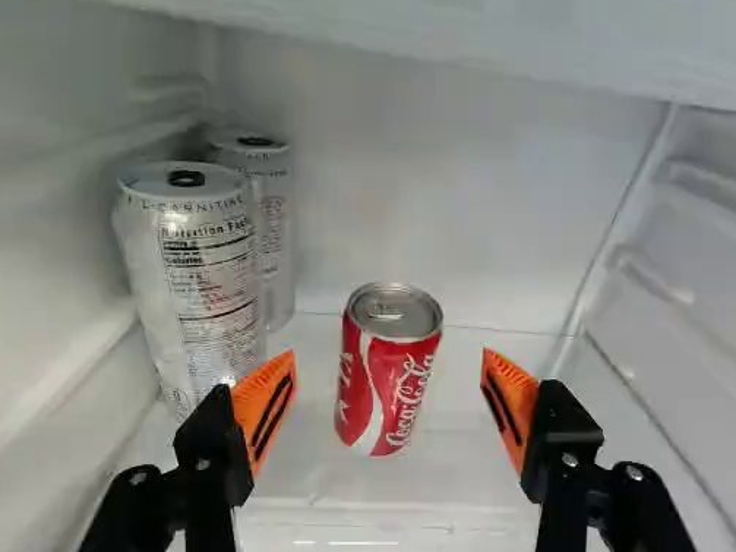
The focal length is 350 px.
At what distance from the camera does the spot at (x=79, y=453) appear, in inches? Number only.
7.0
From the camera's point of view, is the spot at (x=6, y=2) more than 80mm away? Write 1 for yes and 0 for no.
1
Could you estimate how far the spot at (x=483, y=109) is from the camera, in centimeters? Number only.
28.0
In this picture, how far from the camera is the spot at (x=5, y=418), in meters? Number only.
0.137
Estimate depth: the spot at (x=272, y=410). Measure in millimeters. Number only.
161
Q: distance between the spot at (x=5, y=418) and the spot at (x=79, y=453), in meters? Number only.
0.054
